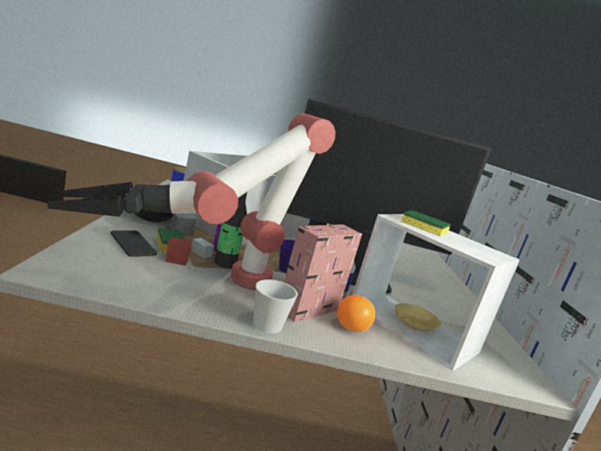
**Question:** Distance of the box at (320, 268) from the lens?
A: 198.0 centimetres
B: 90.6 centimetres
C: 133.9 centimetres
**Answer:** B

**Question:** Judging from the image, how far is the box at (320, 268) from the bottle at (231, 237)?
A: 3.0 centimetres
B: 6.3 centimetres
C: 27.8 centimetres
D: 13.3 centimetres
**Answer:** C

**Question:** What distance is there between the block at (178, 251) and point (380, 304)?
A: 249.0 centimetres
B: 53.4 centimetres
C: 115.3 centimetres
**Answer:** B

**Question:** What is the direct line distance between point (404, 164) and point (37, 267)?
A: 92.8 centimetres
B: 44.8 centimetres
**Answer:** A

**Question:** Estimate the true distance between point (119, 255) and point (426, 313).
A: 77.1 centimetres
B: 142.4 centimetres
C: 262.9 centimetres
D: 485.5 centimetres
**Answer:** A

